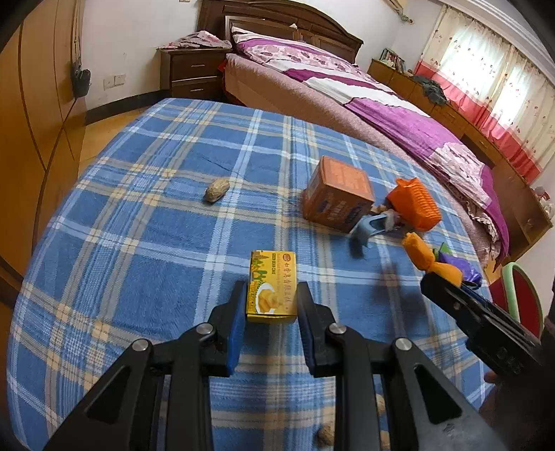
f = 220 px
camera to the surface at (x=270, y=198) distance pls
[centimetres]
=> The surface at (x=270, y=198) sits about 20.1 cm away.
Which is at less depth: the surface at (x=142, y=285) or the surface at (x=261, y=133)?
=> Pretty sure it's the surface at (x=142, y=285).
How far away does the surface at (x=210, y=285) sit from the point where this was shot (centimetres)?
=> That's 13.7 cm.
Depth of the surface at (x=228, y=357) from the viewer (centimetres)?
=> Approximately 6.7 cm.
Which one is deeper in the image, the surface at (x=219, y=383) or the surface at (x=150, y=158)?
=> The surface at (x=150, y=158) is the more distant one.
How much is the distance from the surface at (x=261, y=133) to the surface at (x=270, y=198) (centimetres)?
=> About 12.8 cm apart.
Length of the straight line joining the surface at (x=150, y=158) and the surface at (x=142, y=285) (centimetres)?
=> Best guess: 14.1 cm.
